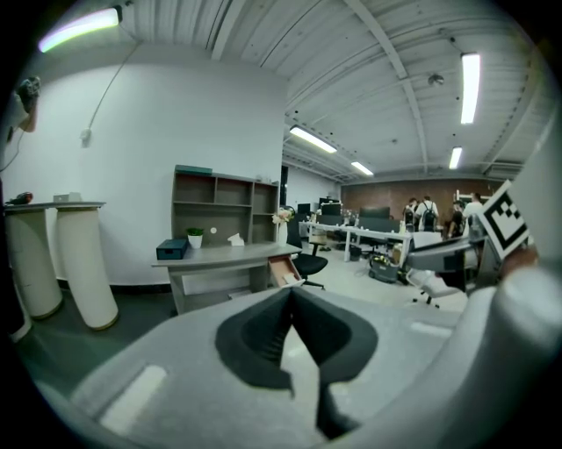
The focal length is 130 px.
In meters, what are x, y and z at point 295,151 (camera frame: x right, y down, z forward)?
(0.256, -1.902, 3.247)

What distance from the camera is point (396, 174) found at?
3.787 metres

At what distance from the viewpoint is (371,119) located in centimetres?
174.8

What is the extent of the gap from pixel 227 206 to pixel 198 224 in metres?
0.291

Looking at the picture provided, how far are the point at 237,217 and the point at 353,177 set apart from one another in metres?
5.200

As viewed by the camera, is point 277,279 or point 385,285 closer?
point 277,279

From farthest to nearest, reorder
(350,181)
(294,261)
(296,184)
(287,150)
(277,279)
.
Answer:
(350,181) → (296,184) → (287,150) → (294,261) → (277,279)

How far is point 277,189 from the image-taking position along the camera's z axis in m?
1.241

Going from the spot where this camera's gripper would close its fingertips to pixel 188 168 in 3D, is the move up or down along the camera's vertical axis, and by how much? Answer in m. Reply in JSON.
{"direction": "up", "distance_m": 0.423}

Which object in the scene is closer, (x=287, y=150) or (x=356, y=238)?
(x=356, y=238)

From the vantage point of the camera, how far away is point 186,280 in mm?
905

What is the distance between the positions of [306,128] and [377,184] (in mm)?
3657

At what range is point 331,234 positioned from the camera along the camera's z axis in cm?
485.0

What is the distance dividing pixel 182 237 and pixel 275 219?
77.0 centimetres

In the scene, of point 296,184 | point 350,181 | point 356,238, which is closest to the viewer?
point 356,238

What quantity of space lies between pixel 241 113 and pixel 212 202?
91.0 cm

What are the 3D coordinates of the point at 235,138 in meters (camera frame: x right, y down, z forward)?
(-0.455, -0.767, 1.045)

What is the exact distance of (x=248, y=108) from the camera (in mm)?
1052

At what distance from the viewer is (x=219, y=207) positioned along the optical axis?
105.6cm

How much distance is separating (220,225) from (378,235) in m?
2.371

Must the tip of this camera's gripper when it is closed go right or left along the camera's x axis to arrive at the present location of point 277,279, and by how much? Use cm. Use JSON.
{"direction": "left", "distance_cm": 6.6}

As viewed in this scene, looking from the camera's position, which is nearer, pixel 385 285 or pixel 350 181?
pixel 385 285

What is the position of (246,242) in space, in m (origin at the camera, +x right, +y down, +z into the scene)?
(-0.361, 0.181, 1.176)

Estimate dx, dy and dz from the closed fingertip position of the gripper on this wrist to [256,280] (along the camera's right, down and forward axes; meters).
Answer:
(-0.254, 0.437, 0.949)

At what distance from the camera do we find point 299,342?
0.812m

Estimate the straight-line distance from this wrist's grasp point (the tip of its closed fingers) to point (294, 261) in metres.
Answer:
1.416

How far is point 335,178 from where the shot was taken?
5.019 m
